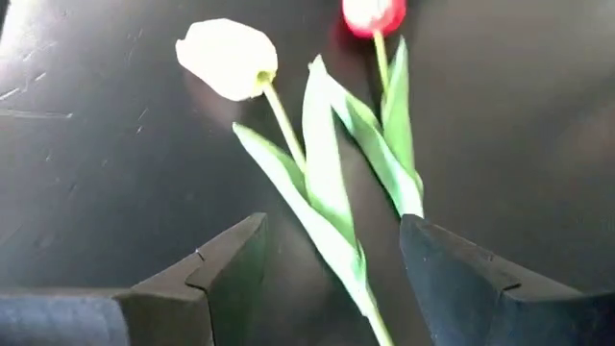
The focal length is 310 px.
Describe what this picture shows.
Two tulips, one whitish and one red, lie on a dark, shiny surface with the dark fingers of a gripper reaching in from the bottom.

How far is the point at (x=169, y=197) from the leaves at (x=327, y=183)?
72 millimeters.

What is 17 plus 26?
43

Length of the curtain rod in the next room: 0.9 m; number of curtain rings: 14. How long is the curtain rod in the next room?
The curtain rod in the next room is 0.9 m long.

Find the depth of the point at (x=284, y=212).
145 millimeters.

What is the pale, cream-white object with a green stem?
A tulip

